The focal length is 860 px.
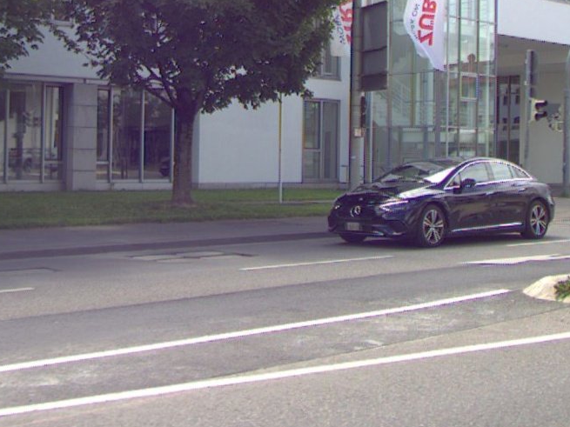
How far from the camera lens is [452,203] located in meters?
15.4

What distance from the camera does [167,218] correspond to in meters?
17.7

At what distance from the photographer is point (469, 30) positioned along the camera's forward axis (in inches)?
1240

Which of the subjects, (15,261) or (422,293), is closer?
(422,293)

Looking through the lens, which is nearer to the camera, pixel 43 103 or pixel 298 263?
pixel 298 263

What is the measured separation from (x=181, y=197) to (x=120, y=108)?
43.6ft

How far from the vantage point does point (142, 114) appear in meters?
31.4

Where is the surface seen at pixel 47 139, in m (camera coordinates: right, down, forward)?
(-7.48, -2.19, 26.16)

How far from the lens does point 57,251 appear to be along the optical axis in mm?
13093

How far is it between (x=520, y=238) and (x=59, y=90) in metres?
14.7

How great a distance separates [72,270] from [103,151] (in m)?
22.6

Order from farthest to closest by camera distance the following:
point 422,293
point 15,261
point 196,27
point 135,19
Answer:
point 196,27 > point 135,19 > point 15,261 > point 422,293

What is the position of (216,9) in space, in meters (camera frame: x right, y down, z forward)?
(-1.23, -3.51, 15.12)

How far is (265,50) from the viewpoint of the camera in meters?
16.7

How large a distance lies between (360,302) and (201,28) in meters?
10.6

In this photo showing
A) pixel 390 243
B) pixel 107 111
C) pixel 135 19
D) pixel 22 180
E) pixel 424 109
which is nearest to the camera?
pixel 390 243

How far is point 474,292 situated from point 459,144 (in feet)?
80.3

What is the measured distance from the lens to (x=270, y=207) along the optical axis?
66.9ft

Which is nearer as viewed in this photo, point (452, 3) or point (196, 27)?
point (196, 27)

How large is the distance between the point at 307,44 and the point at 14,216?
24.2 feet

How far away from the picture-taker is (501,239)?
15.7 m

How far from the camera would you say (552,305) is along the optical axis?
28.6 feet

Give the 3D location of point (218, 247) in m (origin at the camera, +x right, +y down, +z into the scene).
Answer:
(-1.13, 0.53, 14.33)
